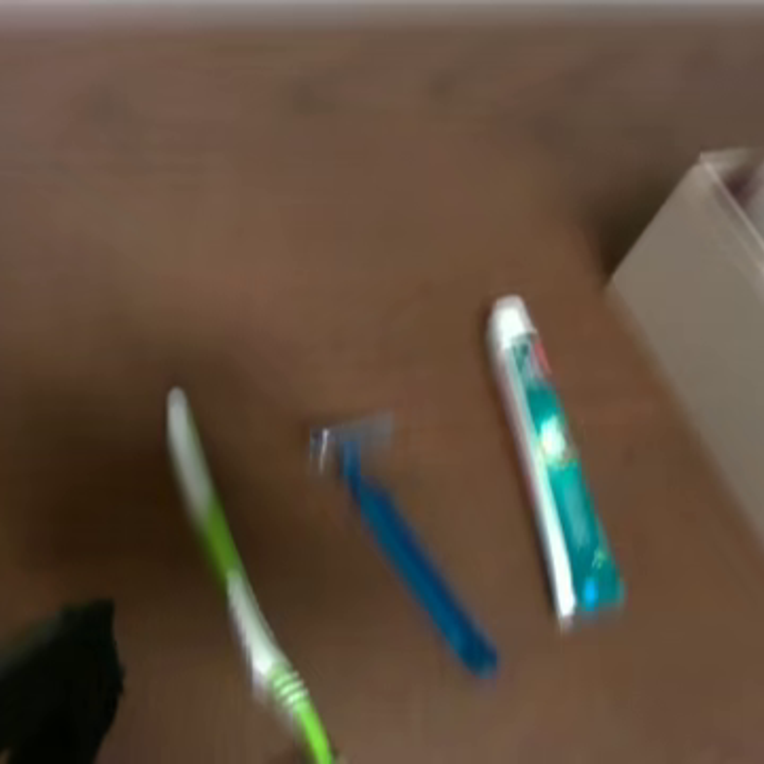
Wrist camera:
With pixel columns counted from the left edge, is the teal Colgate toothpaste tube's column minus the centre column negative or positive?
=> positive
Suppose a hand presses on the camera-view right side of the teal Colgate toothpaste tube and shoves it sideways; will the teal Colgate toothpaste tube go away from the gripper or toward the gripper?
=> toward the gripper
